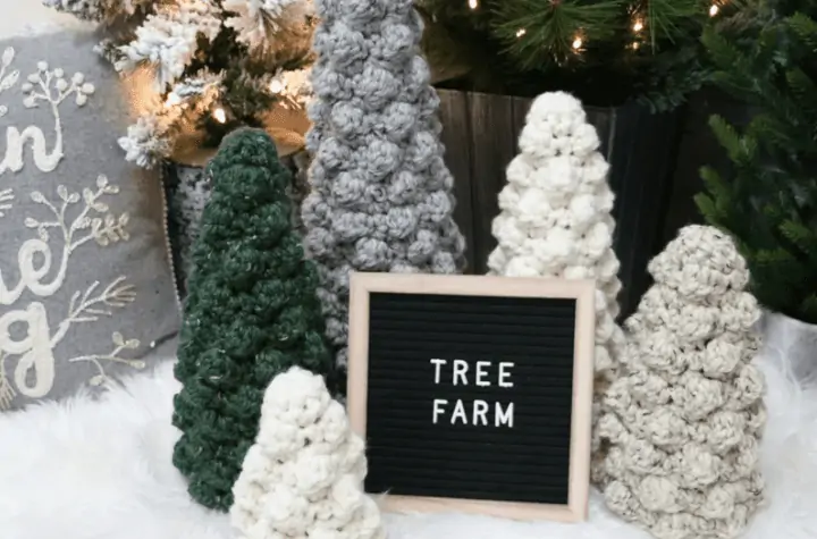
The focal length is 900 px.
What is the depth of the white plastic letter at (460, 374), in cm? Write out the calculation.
Opposite edges: (456, 359), (455, 385)
Actual span: about 2.4 cm
Span in the image = sqrt((456 - 455)^2 + (385 - 359)^2) = 26 px
Distance from the camera = focal length * actual span / span in the image = 900 * 2.4 / 26 = 83.1 cm
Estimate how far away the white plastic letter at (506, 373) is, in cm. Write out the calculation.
Opposite edges: (506, 361), (505, 387)
Actual span: about 2.4 cm
Span in the image = sqrt((506 - 505)^2 + (387 - 361)^2) = 26 px
Distance from the camera = focal length * actual span / span in the image = 900 * 2.4 / 26 = 83.1 cm
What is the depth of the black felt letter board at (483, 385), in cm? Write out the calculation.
Opposite edges: (469, 295), (469, 499)
Actual span: about 19.1 cm
Span in the image = 499 - 295 = 204 px
Distance from the camera = focal length * actual span / span in the image = 900 * 19.1 / 204 = 84.3 cm
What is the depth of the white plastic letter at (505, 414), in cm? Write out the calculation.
Opposite edges: (499, 402), (499, 426)
Actual span: about 2.3 cm
Span in the image = 426 - 402 = 24 px
Distance from the camera = focal length * actual span / span in the image = 900 * 2.3 / 24 = 86.2 cm
